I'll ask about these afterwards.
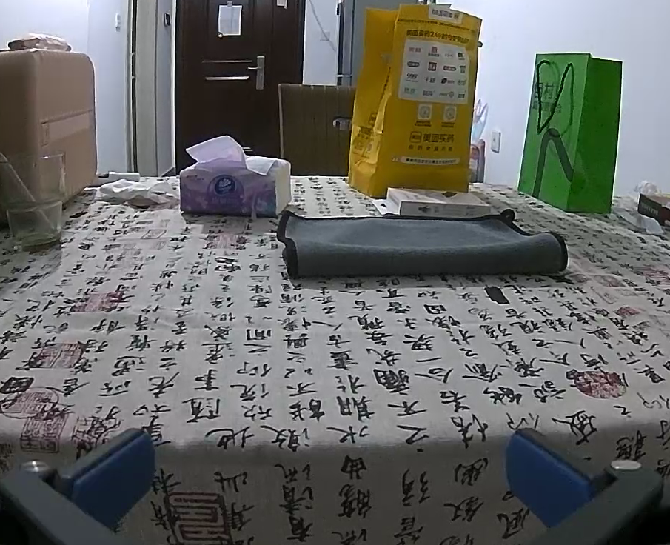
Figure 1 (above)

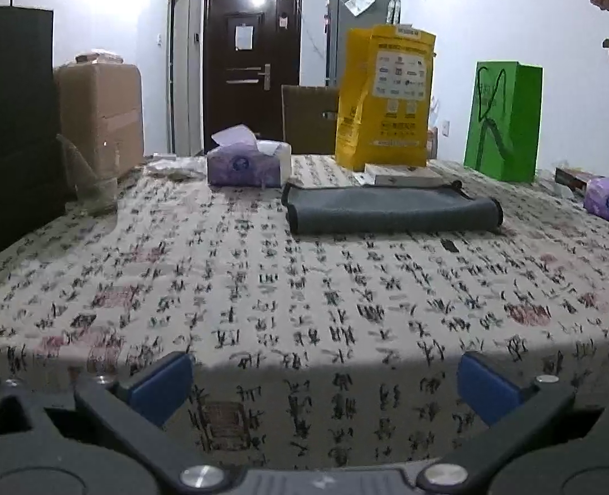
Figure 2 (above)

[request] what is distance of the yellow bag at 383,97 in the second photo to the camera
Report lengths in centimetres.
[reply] 76.7cm.
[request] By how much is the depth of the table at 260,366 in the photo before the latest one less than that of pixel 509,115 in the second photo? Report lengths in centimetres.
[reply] 42.6cm.
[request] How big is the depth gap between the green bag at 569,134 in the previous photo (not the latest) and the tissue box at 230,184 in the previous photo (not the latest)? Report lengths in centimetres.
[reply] 14.3cm.
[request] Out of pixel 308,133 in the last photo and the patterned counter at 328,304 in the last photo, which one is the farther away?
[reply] Pixel 308,133 in the last photo.
